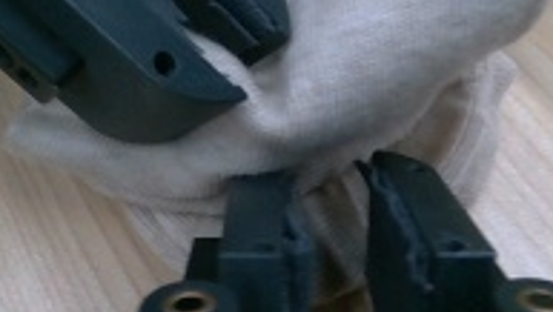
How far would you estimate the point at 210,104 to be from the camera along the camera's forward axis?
76mm

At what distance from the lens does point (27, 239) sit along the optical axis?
0.114 metres

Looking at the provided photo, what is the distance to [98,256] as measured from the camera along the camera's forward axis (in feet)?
0.372

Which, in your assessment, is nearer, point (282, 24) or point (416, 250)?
point (416, 250)

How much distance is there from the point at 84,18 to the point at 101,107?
1.5cm

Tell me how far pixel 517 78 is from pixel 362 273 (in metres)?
0.063

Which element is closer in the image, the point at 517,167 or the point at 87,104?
the point at 87,104

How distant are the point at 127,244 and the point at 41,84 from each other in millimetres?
47

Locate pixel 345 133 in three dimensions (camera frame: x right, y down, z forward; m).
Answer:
(0.009, -0.003, 0.085)

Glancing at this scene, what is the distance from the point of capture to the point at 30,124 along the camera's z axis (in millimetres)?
103

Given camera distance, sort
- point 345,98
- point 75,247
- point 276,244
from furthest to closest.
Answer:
point 75,247, point 345,98, point 276,244

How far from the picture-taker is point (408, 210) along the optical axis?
7.4cm

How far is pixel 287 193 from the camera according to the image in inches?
3.23

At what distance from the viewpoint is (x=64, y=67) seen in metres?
0.073

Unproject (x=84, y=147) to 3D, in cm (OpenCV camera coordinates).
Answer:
(-3.1, -0.1, 9.9)

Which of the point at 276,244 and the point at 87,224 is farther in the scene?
the point at 87,224

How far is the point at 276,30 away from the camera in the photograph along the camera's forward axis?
88 mm

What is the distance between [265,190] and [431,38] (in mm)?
30

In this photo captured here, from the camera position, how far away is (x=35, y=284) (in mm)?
111

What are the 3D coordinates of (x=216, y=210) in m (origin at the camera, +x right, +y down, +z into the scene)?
(-0.010, 0.009, 0.099)

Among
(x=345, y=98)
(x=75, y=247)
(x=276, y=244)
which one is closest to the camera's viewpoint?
(x=276, y=244)
